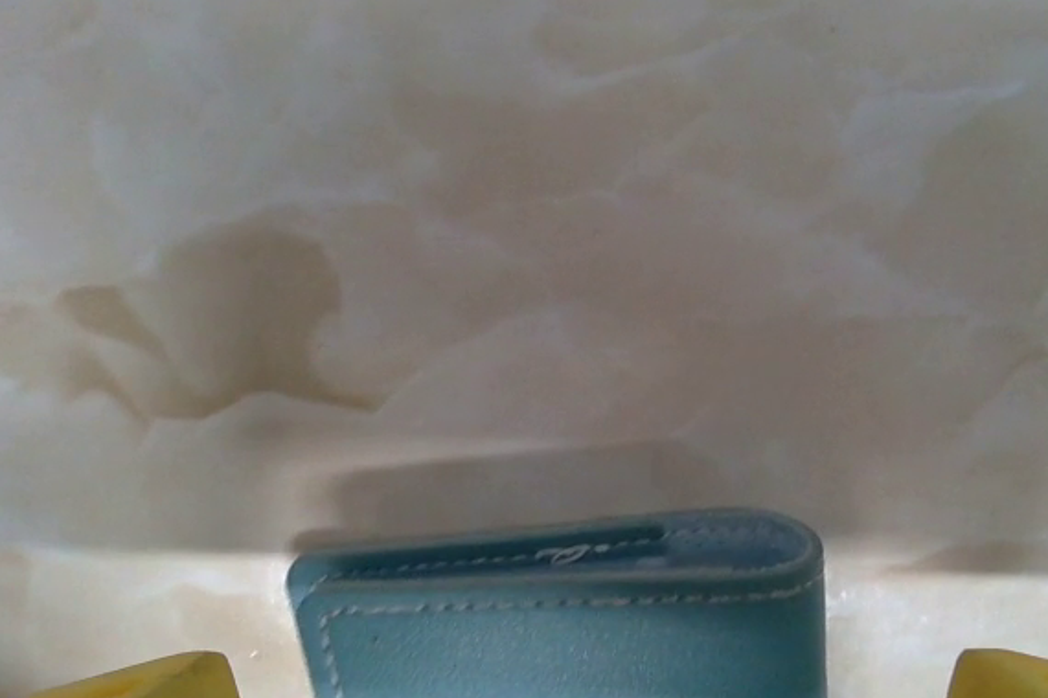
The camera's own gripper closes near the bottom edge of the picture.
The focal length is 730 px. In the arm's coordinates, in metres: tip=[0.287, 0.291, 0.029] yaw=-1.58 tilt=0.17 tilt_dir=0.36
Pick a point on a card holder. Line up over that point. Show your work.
Card holder: at (598, 682)
Spot straight below the gripper: (594, 672)
Gap right in the image ≈ 0.001 m
Gap up in the image ≈ -0.001 m
Image right, in the arm's axes = (cos(yaw), sin(yaw)) = (cos(-1.58), sin(-1.58)) = (-0.009, -1.000)
Image up, in the arm's axes = (-sin(yaw), cos(yaw)) = (1.000, -0.009)
Move = gap right · image right + gap up · image up = 0.001 · (-0.009, -1.000) + (-0.001) · (1.000, -0.009) = (-0.001, -0.001) m
Goal = tip + move = (0.287, 0.291) + (-0.001, -0.001) = (0.286, 0.290) m
Length of the move = √((-0.001)² + (-0.001)²) = 0.001 m
Already lined up (within 0.02 m)? 0.001 < 0.02, so yes
